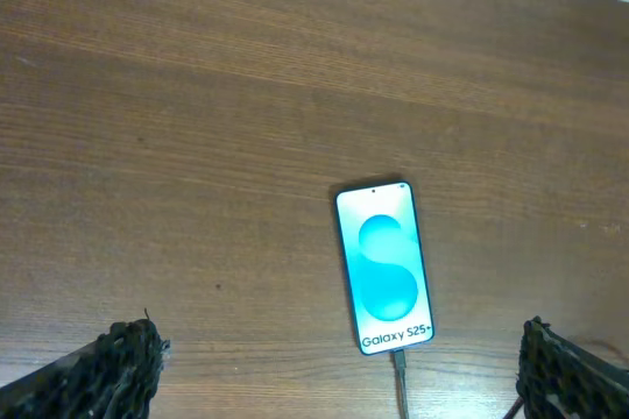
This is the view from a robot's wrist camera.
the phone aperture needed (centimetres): 7
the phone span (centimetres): 16
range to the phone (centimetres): 36
